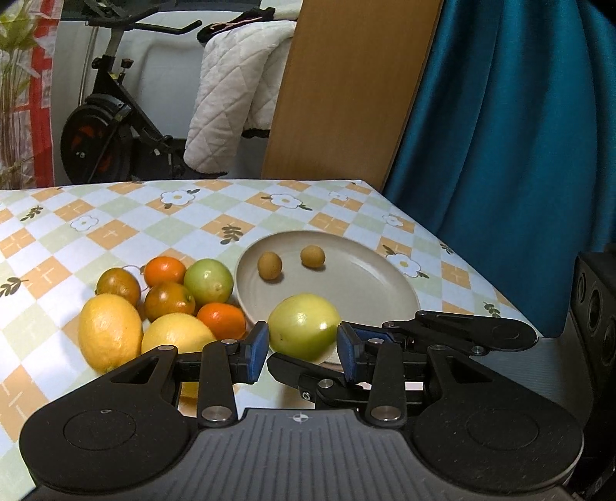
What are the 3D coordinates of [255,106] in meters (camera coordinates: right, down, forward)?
(-0.134, -0.453, 0.754)

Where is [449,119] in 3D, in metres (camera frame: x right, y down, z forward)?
(0.342, -0.326, 0.543)

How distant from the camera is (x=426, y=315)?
179 millimetres

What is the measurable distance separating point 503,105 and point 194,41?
48.59 inches

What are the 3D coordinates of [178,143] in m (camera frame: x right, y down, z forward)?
(-0.450, -0.430, 0.925)

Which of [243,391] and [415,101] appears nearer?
[243,391]

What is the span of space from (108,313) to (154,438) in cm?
15.5

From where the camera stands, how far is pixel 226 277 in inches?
9.79

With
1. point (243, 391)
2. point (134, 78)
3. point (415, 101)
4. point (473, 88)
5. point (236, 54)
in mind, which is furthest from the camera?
point (134, 78)

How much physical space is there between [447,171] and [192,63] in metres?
1.161

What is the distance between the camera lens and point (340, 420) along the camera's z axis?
0.191 ft

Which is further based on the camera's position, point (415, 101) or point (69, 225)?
point (415, 101)

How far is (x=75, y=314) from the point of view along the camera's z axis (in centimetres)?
20.5

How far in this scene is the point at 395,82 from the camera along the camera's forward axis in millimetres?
549

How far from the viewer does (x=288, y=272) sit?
1.058 feet

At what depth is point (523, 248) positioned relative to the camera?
418 mm

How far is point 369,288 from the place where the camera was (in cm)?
32.6

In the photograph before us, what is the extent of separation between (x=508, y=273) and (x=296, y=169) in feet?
1.785

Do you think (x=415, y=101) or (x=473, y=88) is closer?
(x=473, y=88)

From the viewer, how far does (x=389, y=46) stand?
0.496 meters

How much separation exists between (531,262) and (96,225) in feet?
2.307

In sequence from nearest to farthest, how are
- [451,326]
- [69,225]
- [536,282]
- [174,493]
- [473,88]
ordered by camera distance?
[174,493] < [451,326] < [69,225] < [536,282] < [473,88]

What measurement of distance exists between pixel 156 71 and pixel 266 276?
1343 mm
